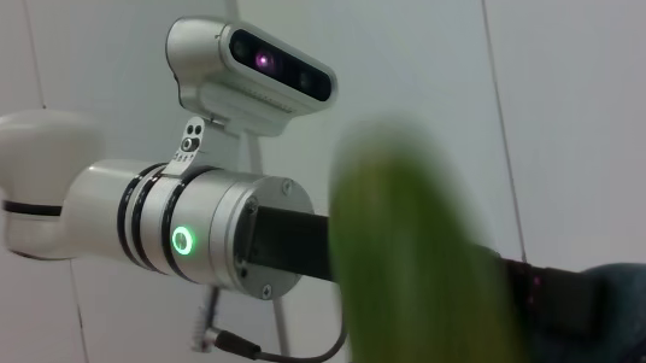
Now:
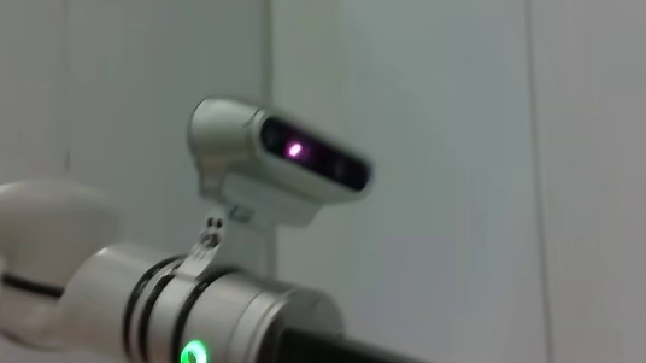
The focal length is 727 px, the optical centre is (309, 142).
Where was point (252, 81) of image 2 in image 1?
[216, 12]
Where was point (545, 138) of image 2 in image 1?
[493, 40]
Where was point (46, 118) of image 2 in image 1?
[16, 71]
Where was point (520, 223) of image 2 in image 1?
[478, 123]
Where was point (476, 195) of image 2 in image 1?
[437, 102]
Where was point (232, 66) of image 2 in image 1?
out of view
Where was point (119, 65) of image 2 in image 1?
[81, 10]
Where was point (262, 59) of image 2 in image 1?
out of view
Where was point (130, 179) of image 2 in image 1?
[108, 122]
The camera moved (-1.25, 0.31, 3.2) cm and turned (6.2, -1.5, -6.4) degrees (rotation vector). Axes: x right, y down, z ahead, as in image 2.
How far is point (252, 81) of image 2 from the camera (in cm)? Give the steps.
Match in image 1: (216, 12)
Lens distortion: small
With the camera's turn undone = (216, 12) rotated by (-6.2, 1.5, 6.4) degrees = (247, 84)
Disparity in x = 247 - 252 = -5 px, too small to triangulate
Depth by eye ≈ 131.7 cm
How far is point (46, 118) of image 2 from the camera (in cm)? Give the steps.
Match in image 1: (16, 71)
Lens distortion: small
With the camera's turn undone = (16, 71) rotated by (-6.2, 1.5, 6.4) degrees = (45, 119)
Disparity in x = 45 - 46 = -1 px, too small to triangulate
Depth by eye ≈ 122.8 cm
